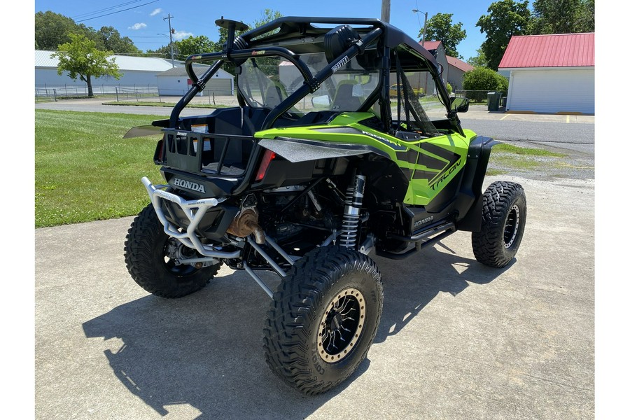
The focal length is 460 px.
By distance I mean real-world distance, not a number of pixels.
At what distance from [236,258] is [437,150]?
1.92 metres

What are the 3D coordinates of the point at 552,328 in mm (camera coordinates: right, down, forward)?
(1918, 957, 3738)

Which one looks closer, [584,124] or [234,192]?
[234,192]

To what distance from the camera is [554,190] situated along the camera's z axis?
8.59 m

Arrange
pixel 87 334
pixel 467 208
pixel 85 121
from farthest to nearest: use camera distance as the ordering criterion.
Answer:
pixel 85 121, pixel 467 208, pixel 87 334

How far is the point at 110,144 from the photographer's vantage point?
13000mm

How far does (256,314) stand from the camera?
390 cm

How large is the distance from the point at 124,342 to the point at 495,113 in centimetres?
3142

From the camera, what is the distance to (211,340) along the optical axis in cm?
349

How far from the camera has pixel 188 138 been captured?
10.1 feet

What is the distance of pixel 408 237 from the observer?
388 cm

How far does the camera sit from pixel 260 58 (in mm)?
3793

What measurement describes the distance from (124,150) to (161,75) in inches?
2150

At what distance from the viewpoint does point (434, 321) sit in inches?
151

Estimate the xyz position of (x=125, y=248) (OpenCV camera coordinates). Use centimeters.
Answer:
(-155, 32, 379)

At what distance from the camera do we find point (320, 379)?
9.20 feet

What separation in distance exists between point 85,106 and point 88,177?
28679mm

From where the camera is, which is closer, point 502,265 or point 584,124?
point 502,265

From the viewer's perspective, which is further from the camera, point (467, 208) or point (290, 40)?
point (467, 208)

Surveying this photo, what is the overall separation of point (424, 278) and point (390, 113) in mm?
1962

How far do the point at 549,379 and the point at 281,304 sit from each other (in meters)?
1.90

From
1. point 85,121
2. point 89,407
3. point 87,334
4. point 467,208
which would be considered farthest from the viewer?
point 85,121

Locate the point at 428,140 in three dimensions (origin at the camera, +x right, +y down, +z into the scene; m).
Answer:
(0.95, -0.58, 3.87)
